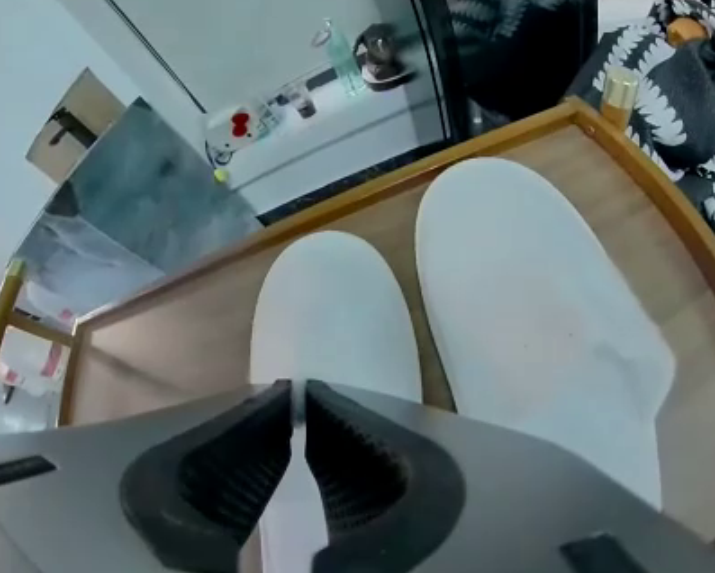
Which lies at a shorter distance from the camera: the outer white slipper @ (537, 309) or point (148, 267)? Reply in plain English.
In the depth comparison of the outer white slipper @ (537, 309) and point (148, 267), the closer one is the outer white slipper @ (537, 309).
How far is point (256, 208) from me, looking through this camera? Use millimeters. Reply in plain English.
Point (256, 208) has a depth from the camera of 1147 mm.
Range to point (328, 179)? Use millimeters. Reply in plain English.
Seen from the camera, point (328, 179) lies at a depth of 1092 mm.
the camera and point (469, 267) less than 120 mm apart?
Nope.
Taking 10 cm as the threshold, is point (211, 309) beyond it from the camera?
Yep.
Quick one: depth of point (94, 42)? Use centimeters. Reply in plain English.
Measured from the camera, point (94, 42) is 36.9 cm away.
